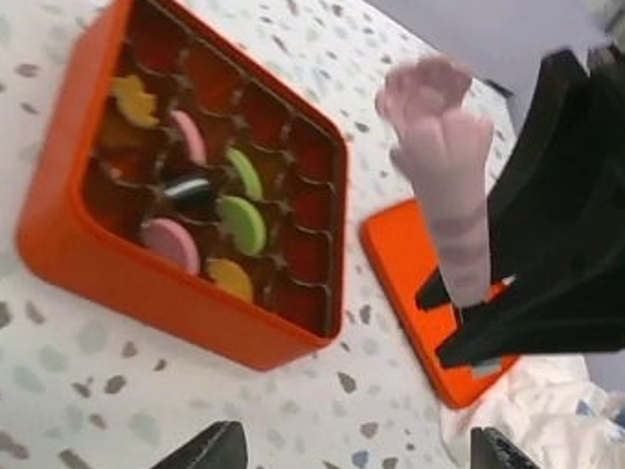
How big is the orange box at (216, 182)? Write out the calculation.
True size ≈ 19.2 cm
Edges: (54, 114), (345, 237)
Apparent size = √((345 - 54)² + (237 - 114)²) = 316 px
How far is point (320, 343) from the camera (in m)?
0.43
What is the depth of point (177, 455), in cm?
12.1
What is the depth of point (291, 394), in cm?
48.1
